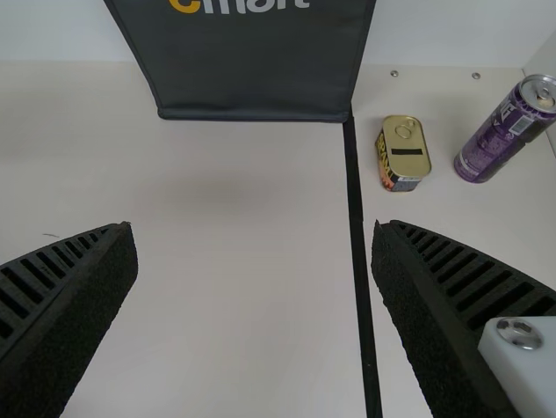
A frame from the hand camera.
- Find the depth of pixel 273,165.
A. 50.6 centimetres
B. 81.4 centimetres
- A
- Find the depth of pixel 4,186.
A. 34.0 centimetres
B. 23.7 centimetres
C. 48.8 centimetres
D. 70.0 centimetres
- C
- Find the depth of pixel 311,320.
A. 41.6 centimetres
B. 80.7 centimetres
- A
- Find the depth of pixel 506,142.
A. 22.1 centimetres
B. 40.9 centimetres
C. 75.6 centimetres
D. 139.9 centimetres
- B
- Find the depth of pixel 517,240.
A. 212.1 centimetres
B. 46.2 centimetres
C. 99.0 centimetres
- B
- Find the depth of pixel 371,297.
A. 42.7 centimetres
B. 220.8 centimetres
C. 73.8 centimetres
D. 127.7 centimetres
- A
